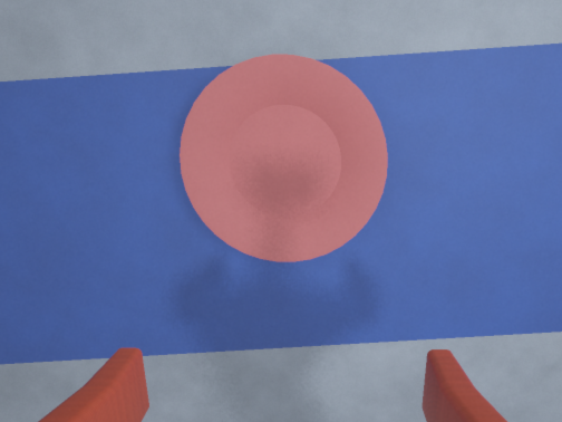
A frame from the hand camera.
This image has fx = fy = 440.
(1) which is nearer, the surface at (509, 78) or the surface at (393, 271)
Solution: The surface at (509, 78).
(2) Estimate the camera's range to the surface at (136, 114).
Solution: 0.336 meters.
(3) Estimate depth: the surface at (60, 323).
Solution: 0.389 meters.
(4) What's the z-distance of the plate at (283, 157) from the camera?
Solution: 0.329 meters.
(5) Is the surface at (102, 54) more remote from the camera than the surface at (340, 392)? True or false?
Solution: False.
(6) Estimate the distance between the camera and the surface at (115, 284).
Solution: 0.374 meters.
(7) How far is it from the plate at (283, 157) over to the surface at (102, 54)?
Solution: 0.147 meters.
